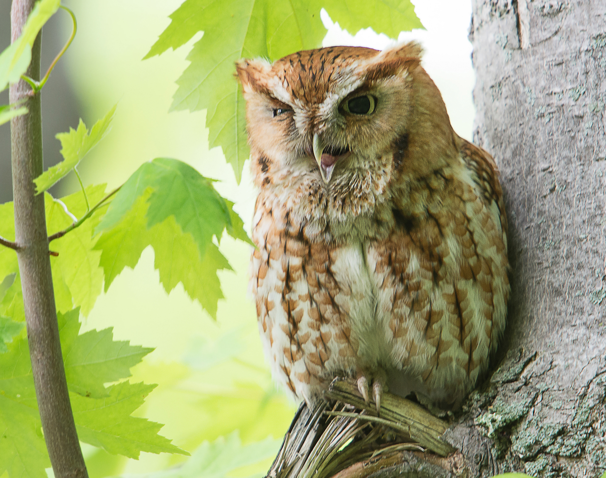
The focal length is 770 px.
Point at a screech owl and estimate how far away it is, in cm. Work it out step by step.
Position in the image: (369, 227)
Edges: (324, 48), (421, 400)
Apparent size = sqrt((421 - 324)^2 + (400 - 48)^2) = 365 px
Physical size ≈ 16.5 cm
Distance from the camera = focal length * physical size / apparent size = 770 * 16.5 / 365 = 34.8 cm
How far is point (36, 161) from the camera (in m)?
0.273
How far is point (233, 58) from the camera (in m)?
0.360
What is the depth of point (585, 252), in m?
0.326
